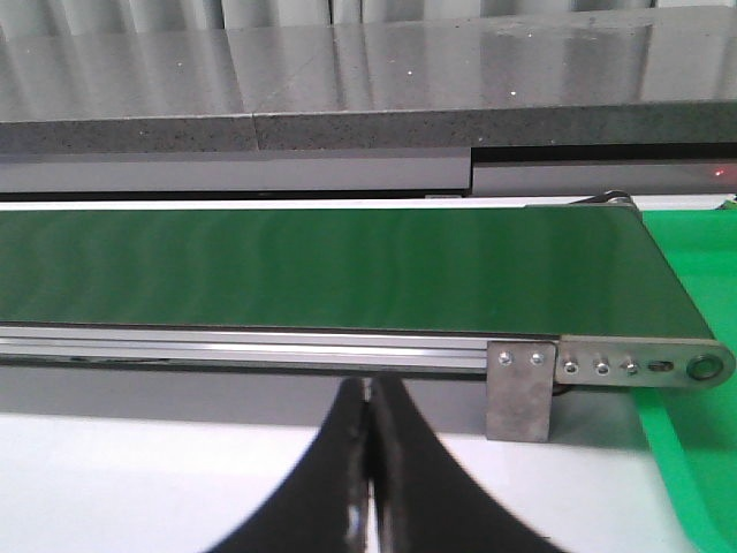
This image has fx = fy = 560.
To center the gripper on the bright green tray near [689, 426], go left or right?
right
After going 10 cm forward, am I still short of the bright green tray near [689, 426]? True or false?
true
